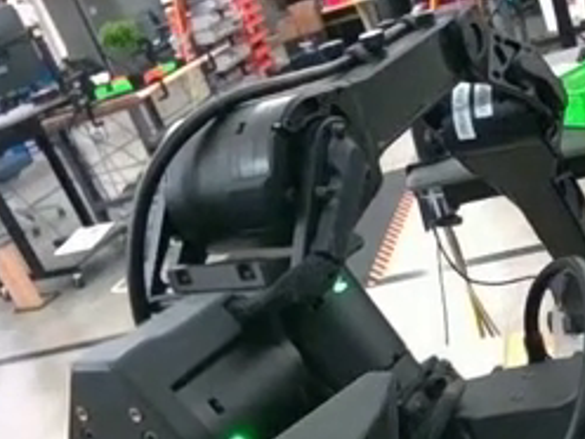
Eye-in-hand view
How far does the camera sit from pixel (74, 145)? approximately 482.5 centimeters
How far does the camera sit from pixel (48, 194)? approximately 530.9 centimeters
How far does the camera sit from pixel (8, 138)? approximately 428.0 centimeters
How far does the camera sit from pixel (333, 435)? approximately 8.3 centimeters
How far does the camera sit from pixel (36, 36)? approximately 446.7 centimeters
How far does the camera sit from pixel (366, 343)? approximately 28.9 centimeters
